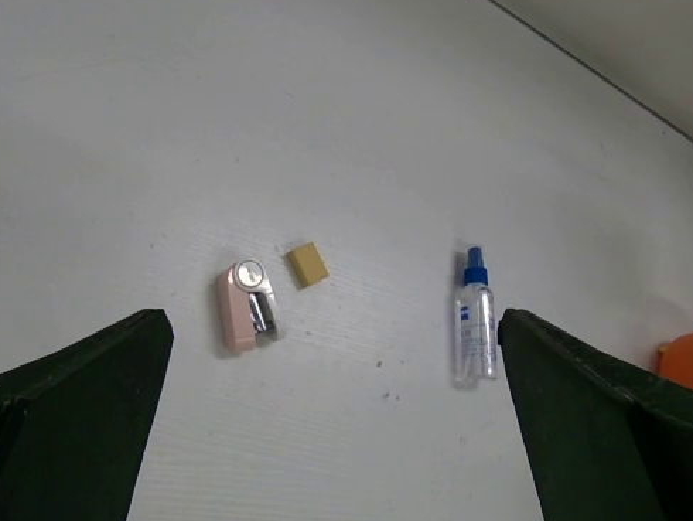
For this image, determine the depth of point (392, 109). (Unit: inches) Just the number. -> 21.9
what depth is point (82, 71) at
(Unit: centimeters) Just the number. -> 41.0
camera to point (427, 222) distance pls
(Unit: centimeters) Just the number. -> 54.1
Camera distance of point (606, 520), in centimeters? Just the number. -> 8.9
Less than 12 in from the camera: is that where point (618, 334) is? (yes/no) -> No
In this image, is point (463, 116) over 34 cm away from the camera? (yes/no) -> Yes
